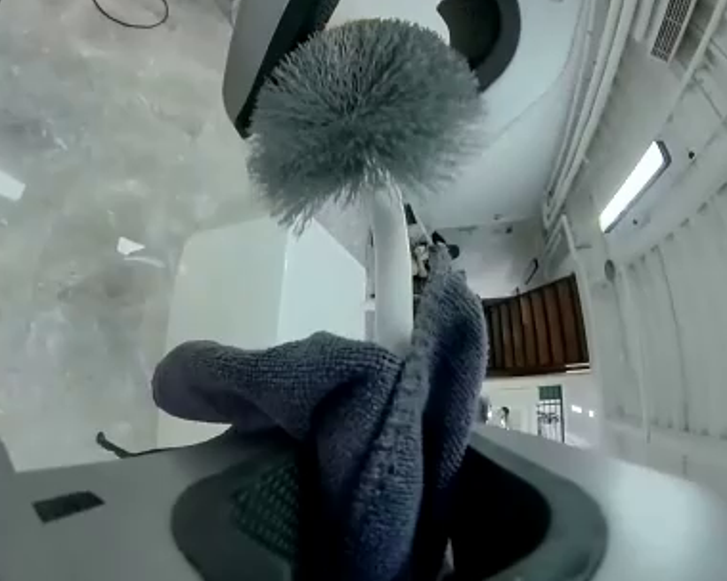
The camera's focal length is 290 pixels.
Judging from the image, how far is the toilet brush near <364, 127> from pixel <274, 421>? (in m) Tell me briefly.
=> The toilet brush near <364, 127> and pixel <274, 421> are 0.087 m apart.
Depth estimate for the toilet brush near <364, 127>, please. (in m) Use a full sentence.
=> The distance from the camera to the toilet brush near <364, 127> is 0.072 m.
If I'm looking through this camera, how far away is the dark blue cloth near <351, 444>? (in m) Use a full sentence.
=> The depth at the dark blue cloth near <351, 444> is 0.069 m.
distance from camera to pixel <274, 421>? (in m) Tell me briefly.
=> The range from the camera to pixel <274, 421> is 0.081 m.
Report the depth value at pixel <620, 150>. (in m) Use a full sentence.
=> The estimated depth of pixel <620, 150> from the camera is 1.854 m.
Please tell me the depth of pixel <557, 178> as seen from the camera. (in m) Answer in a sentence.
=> The distance between the camera and pixel <557, 178> comes out to 3.064 m.
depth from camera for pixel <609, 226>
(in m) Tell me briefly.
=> Pixel <609, 226> sits 2.029 m from the camera.
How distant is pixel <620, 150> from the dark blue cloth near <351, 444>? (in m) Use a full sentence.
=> The actual distance between the dark blue cloth near <351, 444> and pixel <620, 150> is close to 3.192 m.
